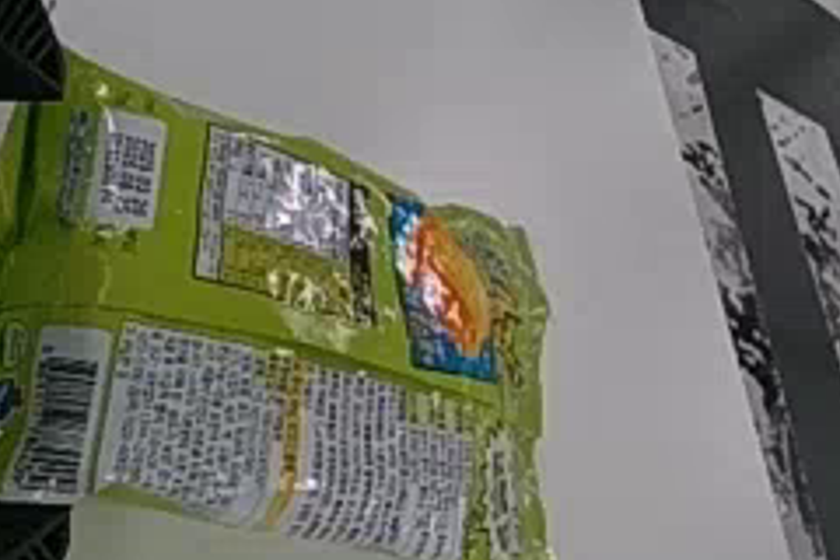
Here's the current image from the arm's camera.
> Once the photo is flipped top to bottom, which side of the frame holds the green bag at (x=229, y=348), right or left?
left
> Would the green bag at (x=229, y=348) get closer to the centre if the camera's view shifted right?
no
